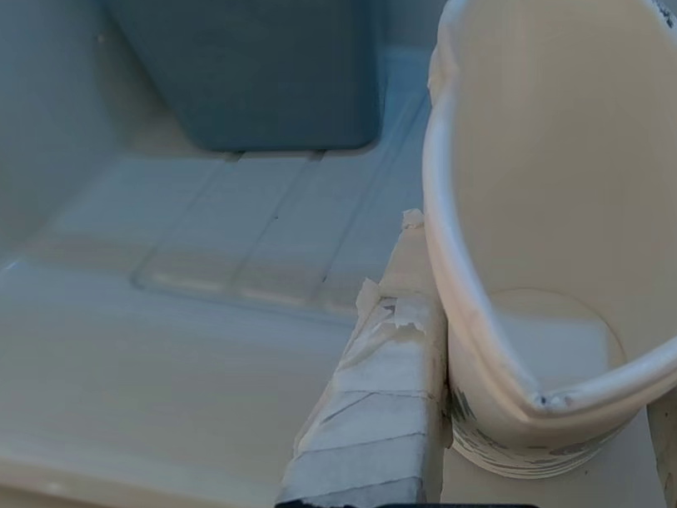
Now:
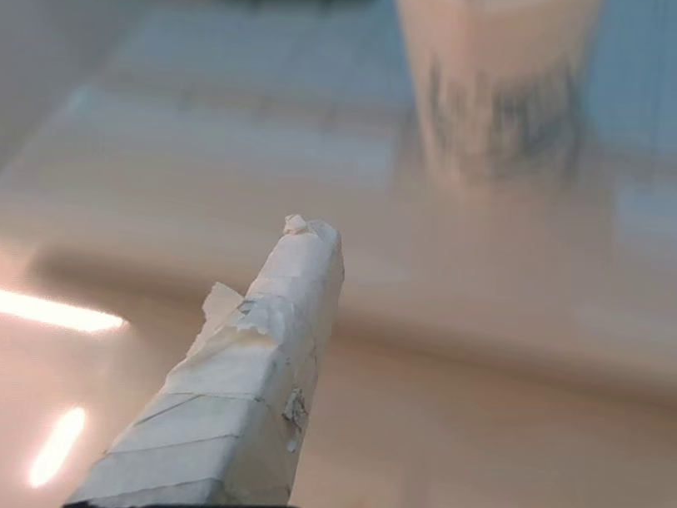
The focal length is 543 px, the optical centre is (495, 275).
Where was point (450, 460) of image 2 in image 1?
out of view
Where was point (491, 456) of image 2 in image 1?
out of view
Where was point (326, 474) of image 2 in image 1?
out of view
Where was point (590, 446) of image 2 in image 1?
out of view
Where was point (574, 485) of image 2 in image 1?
out of view
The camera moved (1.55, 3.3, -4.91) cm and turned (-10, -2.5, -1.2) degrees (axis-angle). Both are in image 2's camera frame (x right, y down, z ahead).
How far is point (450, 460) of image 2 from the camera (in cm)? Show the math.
Match in image 1: out of view, so can't triangulate
Estimated depth ≈ 20.8 cm
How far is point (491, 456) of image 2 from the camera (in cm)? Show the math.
Match in image 1: out of view, so can't triangulate
Estimated depth ≈ 20.9 cm
